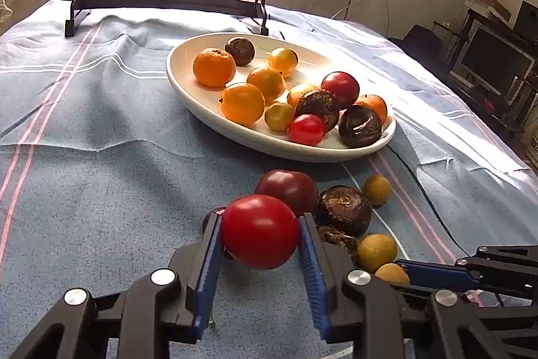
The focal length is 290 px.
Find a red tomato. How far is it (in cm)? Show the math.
Position in the image: (258, 225)
Opposite edges: (220, 228), (299, 235)
Size in pixels = √((299 − 220)² + (235 − 228)²) = 79 px
Actual size ≈ 3.1 cm
Depth = focal length × actual size / size in pixels = 290 × 3.1 / 79 = 11.4 cm
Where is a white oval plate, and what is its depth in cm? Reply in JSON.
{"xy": [314, 66], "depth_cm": 40.1}
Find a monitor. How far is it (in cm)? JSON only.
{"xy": [496, 62], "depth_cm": 114.1}
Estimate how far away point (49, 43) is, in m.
0.321
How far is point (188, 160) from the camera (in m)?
0.220
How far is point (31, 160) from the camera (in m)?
0.174
